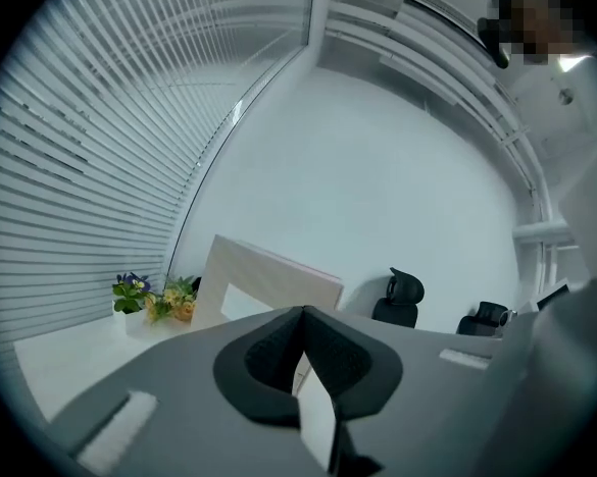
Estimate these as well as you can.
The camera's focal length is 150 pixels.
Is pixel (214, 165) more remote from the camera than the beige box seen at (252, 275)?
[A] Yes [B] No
A
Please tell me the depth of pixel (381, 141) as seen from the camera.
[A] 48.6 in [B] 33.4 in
B
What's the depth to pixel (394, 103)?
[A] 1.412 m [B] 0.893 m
B
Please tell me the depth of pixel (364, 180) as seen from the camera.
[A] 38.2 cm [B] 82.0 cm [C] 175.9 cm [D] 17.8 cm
B
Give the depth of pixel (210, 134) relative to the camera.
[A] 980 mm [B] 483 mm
B
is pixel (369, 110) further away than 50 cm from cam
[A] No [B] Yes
B
